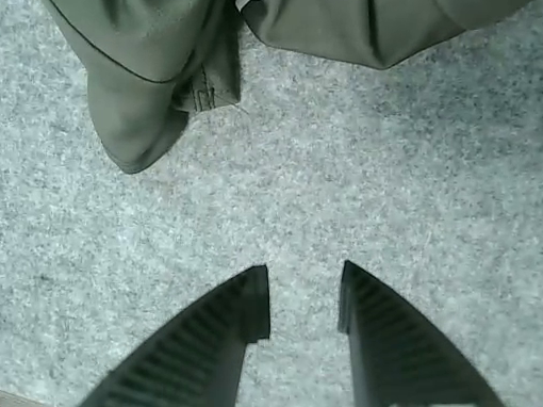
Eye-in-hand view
Prompt: Could you estimate how far the point at (10, 46) is from the camera (meters)?
Response: Maybe 0.202 m.

Prompt: How far off is the point at (409, 251) from whoever took this picture (meters)?
Response: Approximately 0.217 m.

Prompt: Given the point at (54, 188) and the point at (187, 380), return the one farther from the camera.
Response: The point at (54, 188) is further.

Prompt: please estimate depth for the point at (422, 278)
I need it in meters.
Response: Close to 0.222 m.

Prompt: In this picture, how far from the camera is the point at (212, 220) (meters)?
Response: It's 0.223 m away.

Prompt: Distance, the point at (212, 220) to the point at (315, 162) (meters)?
Response: Somewhere around 0.055 m.

Prompt: How far would I have to move to get from the point at (409, 251) to the point at (54, 188) in a straight line (meters)?
Response: It comes to 0.163 m.

